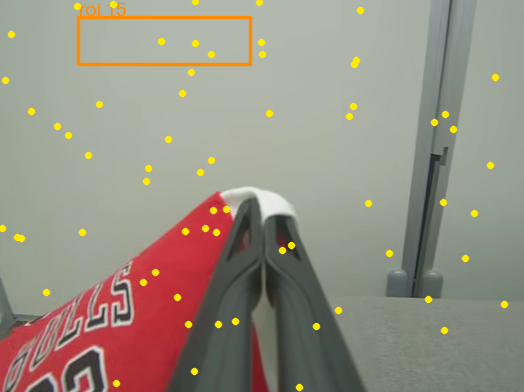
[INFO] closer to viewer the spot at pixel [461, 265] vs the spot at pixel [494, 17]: the spot at pixel [494, 17]
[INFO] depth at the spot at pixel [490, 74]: 54.4 centimeters
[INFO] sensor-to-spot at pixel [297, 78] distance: 59.1 centimeters
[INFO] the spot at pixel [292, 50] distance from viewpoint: 57.7 centimeters
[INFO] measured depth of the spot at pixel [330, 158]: 63.4 centimeters
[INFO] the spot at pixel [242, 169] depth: 66.7 centimeters
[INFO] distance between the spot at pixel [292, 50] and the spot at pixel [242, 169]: 24.0 centimeters
